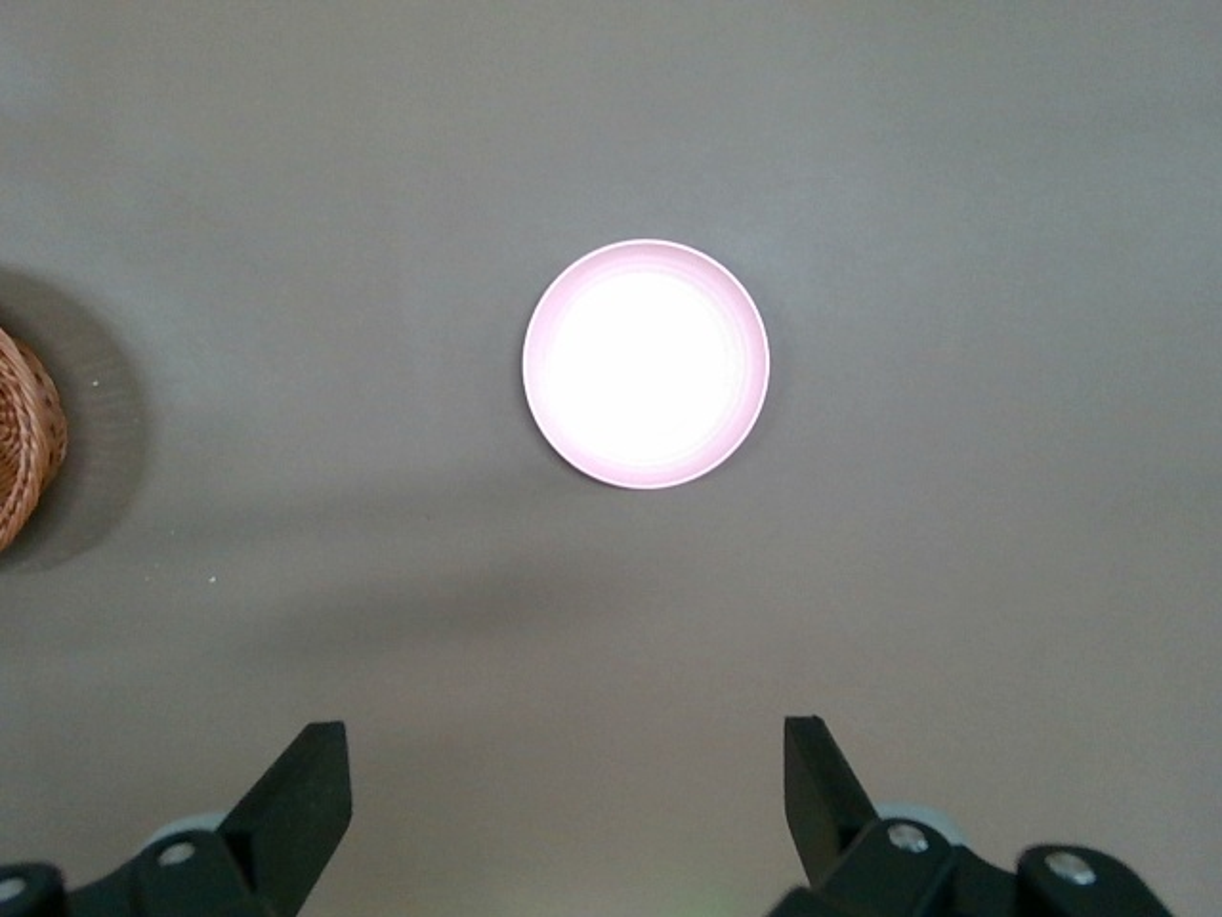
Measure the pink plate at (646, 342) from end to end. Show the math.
Real span ≈ 19.6 cm
Endpoints: (646, 241), (646, 488)
Span in the image = 488 − 241 = 247 px
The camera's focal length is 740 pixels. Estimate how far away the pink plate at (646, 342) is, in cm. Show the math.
Depth = focal length × real span / span in the image = 740 × 19.6 / 247 = 58.7 cm
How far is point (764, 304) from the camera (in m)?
0.606
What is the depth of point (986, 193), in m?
0.601
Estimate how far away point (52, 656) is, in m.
0.621
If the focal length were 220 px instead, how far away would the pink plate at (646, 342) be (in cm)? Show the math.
Depth = focal length × real span / span in the image = 220 × 19.6 / 247 = 17.5 cm
